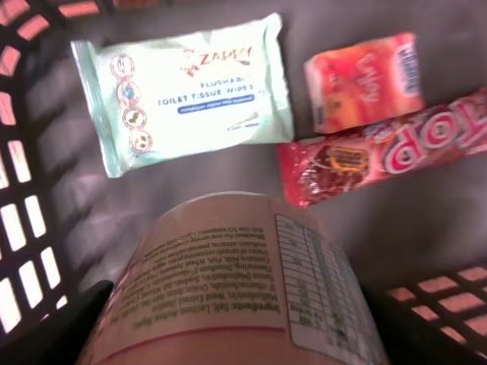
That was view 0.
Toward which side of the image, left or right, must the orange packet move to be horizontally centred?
left

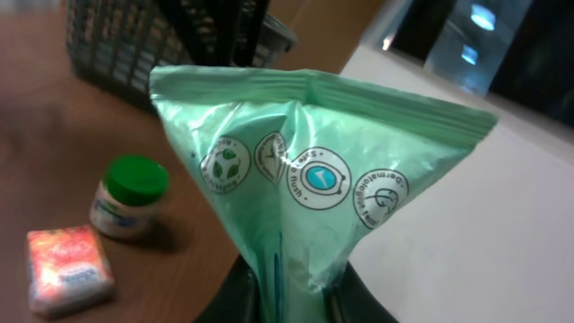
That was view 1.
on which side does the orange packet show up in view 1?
left

